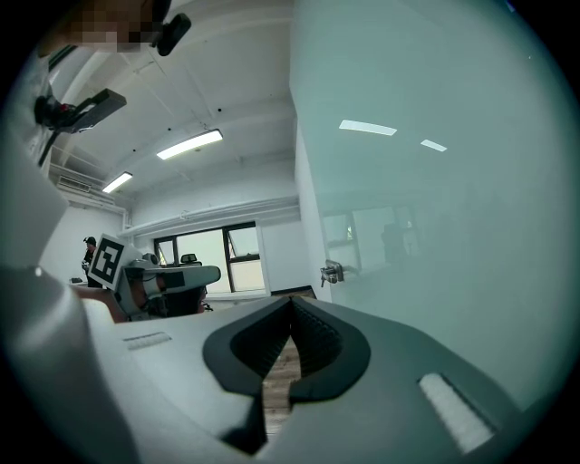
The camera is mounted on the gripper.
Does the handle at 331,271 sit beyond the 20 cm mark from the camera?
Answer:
Yes
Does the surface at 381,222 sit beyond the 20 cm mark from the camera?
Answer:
Yes
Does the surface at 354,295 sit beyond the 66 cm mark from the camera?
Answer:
No
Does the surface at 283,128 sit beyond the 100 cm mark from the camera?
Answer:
Yes
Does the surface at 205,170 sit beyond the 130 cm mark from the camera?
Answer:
Yes
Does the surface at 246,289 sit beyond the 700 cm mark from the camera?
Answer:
No
